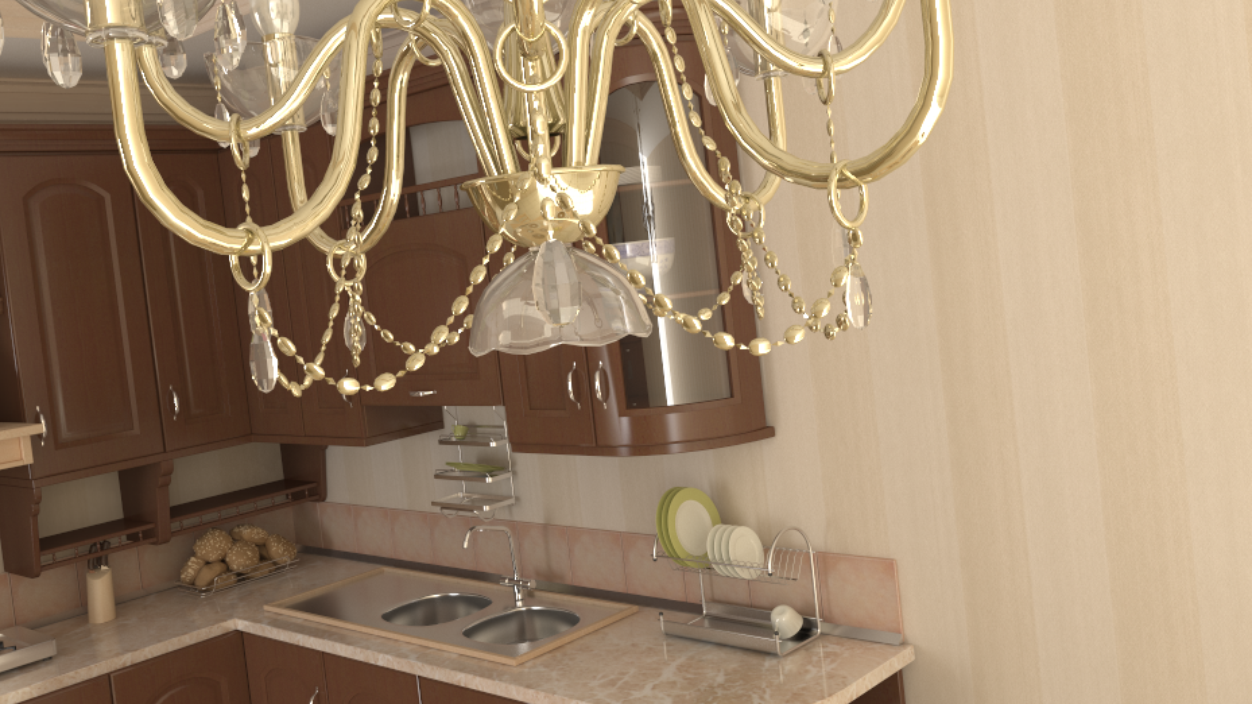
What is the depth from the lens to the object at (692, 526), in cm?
287.2
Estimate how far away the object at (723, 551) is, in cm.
280.1
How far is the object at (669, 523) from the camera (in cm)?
289.8
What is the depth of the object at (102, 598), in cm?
365.7
